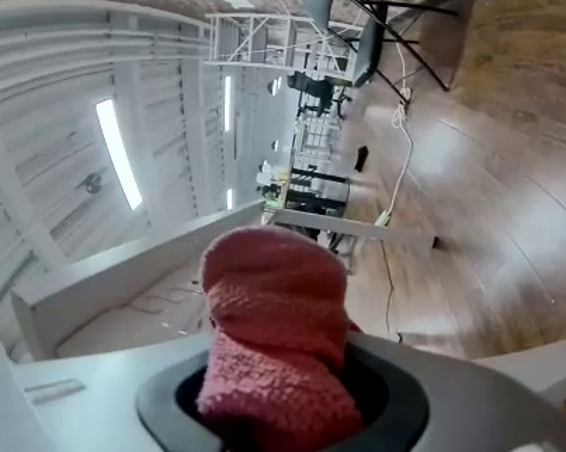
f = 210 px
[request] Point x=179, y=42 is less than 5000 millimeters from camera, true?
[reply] yes
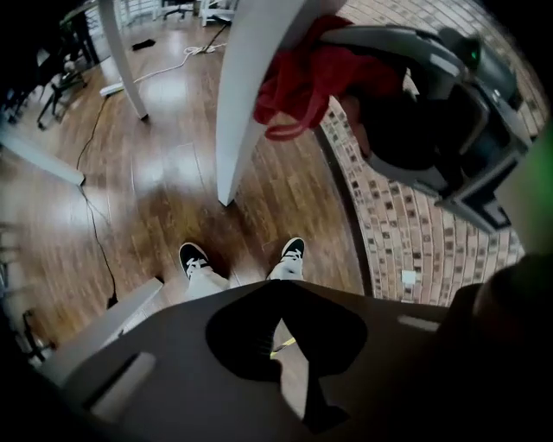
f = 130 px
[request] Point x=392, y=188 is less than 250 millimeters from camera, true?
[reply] no
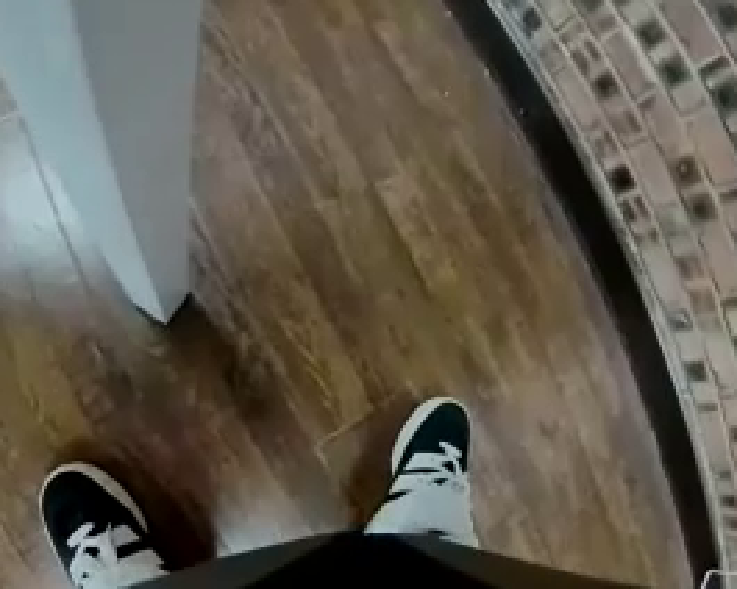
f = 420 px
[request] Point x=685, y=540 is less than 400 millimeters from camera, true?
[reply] no
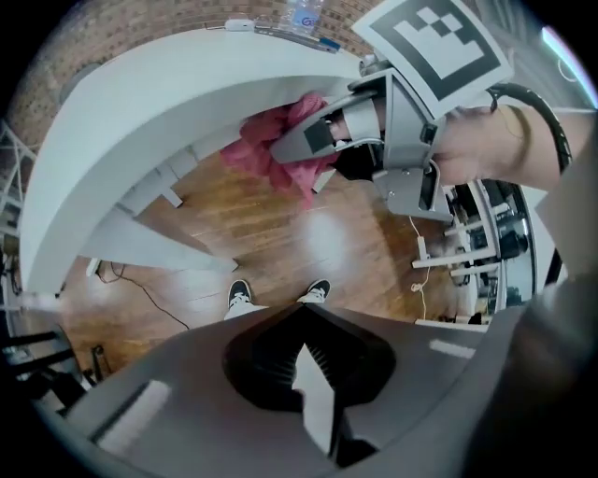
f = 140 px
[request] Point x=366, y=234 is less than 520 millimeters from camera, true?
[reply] no
